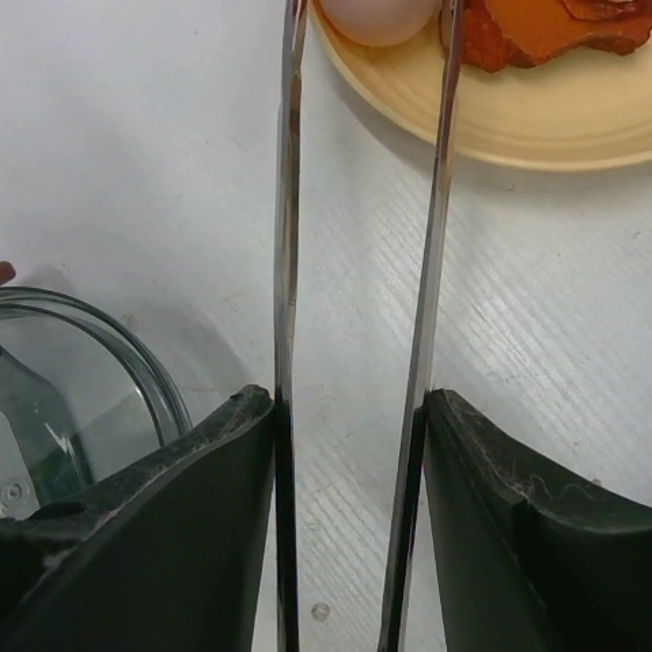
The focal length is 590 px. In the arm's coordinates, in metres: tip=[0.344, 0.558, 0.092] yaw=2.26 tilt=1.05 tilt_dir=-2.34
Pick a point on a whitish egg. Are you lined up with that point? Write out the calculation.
Whitish egg: pixel (378, 30)
Where the gripper would land if lowered straight down: (389, 405)
Offset right in the image ≈ 0.002 m
Offset up in the image ≈ 0.129 m
Image right, in the arm's axes = (cos(yaw), sin(yaw)) = (cos(2.26), sin(2.26)) = (-0.636, 0.772)
Image up, in the arm's axes = (-sin(yaw), cos(yaw)) = (-0.772, -0.636)
Move = offset right · image right + offset up · image up = 0.002 · (-0.636, 0.772) + 0.129 · (-0.772, -0.636) = (-0.101, -0.081) m
New position = tip + move = (0.344, 0.558) + (-0.101, -0.081) = (0.243, 0.477) m
Distance to move = √((-0.101)² + (-0.081)²) = 0.129 m
Lined up (within 0.02 m)? 0.129 ≥ 0.02, so no
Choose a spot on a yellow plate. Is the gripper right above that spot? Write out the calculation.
Yellow plate: pixel (594, 112)
Where the gripper would land if lowered straight down: (389, 405)
Offset right in the image ≈ 0.077 m
Offset up in the image ≈ 0.105 m
Image right, in the arm's axes = (cos(yaw), sin(yaw)) = (cos(2.26), sin(2.26)) = (-0.636, 0.772)
Image up, in the arm's axes = (-sin(yaw), cos(yaw)) = (-0.772, -0.636)
Move = offset right · image right + offset up · image up = 0.077 · (-0.636, 0.772) + 0.105 · (-0.772, -0.636) = (-0.130, -0.007) m
New position = tip + move = (0.344, 0.558) + (-0.130, -0.007) = (0.214, 0.551) m
Distance to move = √((-0.130)² + (-0.007)²) = 0.130 m
Lined up (within 0.02 m)? 0.130 ≥ 0.02, so no
